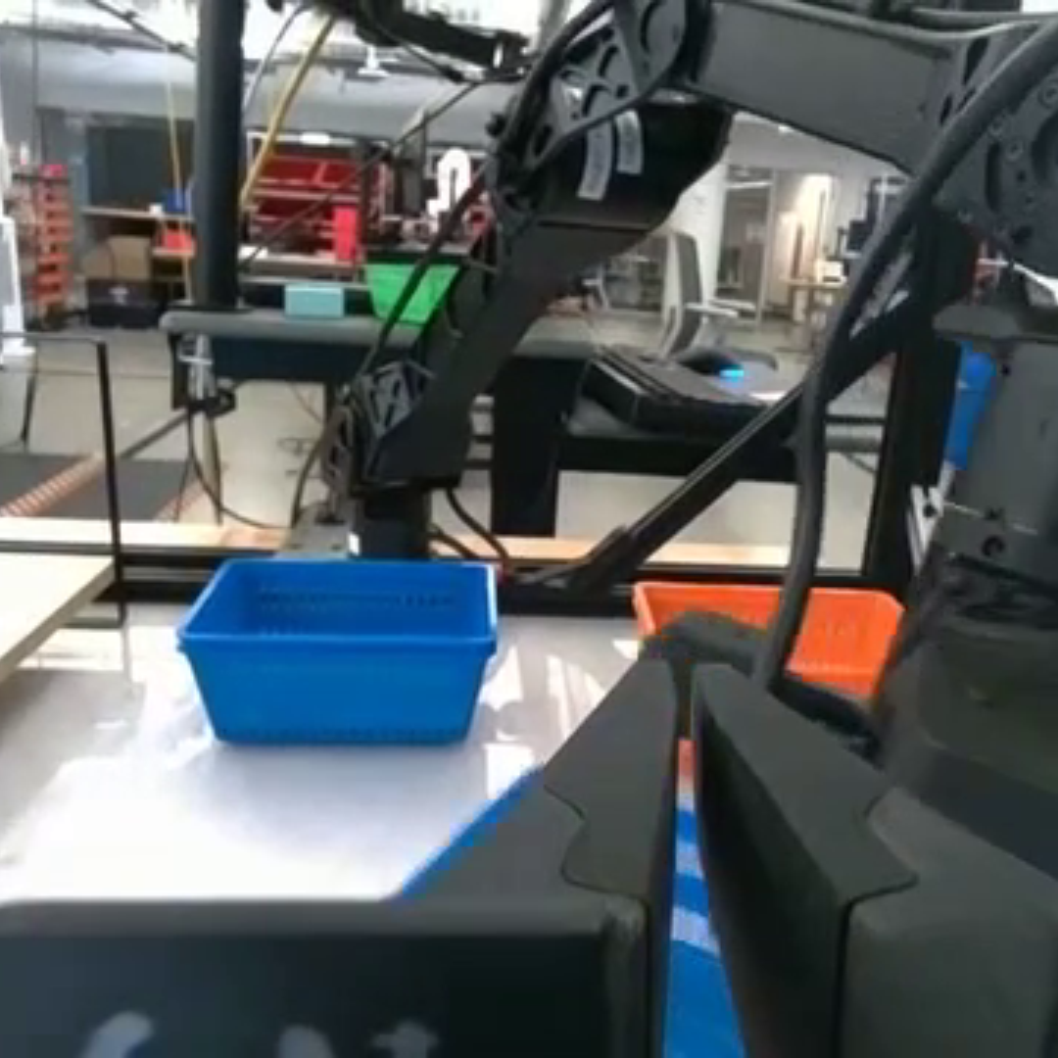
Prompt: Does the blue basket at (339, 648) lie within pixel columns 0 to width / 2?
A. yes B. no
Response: A

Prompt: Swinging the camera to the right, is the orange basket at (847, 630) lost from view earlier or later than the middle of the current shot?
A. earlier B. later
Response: B

